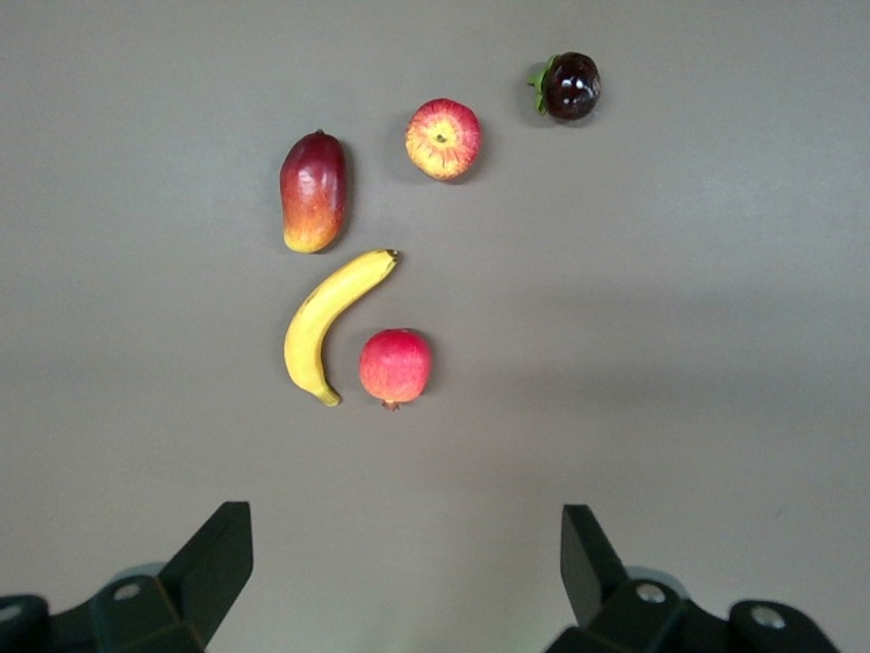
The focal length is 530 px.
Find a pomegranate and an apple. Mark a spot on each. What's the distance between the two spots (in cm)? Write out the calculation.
Pomegranate: at (397, 354), depth ≈ 53.9 cm
Apple: at (442, 135), depth ≈ 50.1 cm
Difference in the image plane ≈ 21.5 cm
Depth difference = 53.9 − 50.1 = 3.8 cm
Total distance = √(difference in the image plane² + depth difference²) = √(21.5² + 3.8²) = 21.8 cm
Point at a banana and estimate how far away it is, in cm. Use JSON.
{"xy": [373, 265], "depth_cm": 55.6}
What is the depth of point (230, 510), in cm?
14.3
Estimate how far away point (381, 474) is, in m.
0.634
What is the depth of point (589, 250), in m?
0.575
